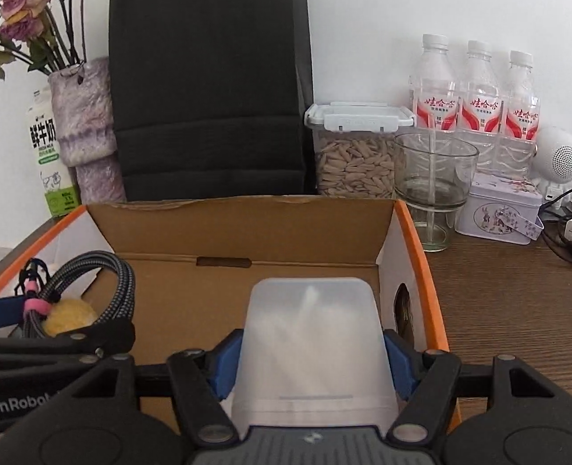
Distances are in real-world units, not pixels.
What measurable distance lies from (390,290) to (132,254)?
271 mm

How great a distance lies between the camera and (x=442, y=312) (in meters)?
0.24

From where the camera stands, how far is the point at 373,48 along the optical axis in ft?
1.26

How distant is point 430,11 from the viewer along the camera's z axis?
33.7cm

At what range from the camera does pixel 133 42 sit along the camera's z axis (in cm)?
33.4

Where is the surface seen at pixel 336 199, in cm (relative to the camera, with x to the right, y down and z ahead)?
(4.2, -2.8, 27.4)

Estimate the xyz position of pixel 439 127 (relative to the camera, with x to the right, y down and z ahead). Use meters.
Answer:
(0.182, -0.130, 0.356)

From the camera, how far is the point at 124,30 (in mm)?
328

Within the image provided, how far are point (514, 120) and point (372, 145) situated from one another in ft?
0.68

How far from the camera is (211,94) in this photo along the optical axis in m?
0.35

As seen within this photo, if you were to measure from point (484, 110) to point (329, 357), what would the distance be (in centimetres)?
38.7

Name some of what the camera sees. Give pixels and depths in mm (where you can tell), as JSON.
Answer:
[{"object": "tin", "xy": [500, 212], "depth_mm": 314}, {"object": "glass", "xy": [433, 186]}, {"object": "translucent white plastic container", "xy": [309, 324], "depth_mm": 117}, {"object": "cable", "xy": [92, 279]}, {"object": "seed jar", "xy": [354, 154], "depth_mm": 353}, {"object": "box", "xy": [242, 208], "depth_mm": 292}]

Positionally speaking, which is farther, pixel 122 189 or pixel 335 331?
pixel 122 189

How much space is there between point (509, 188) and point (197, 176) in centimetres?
37.2

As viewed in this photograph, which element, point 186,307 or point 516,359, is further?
point 186,307

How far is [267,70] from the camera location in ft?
1.05

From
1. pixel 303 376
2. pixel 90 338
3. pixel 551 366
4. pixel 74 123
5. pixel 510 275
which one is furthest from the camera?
pixel 74 123

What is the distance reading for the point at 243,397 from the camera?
0.09 meters
